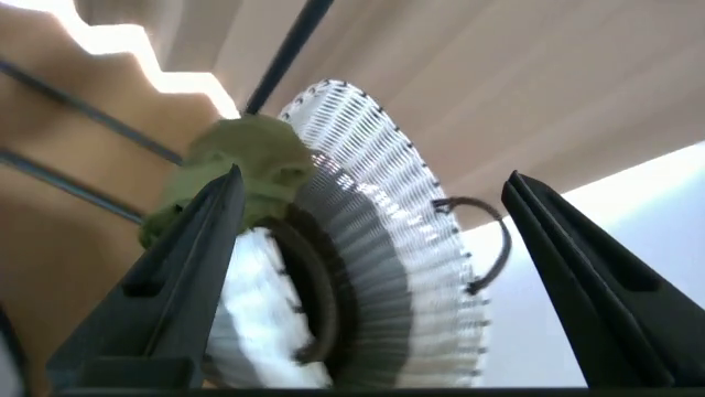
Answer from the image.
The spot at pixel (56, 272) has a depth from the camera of 616 mm.
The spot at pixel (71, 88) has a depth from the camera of 689 mm.
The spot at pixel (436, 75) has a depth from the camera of 725 mm.
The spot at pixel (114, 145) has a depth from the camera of 712 mm.
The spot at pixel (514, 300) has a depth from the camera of 947 mm.
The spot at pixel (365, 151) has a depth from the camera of 611 mm.
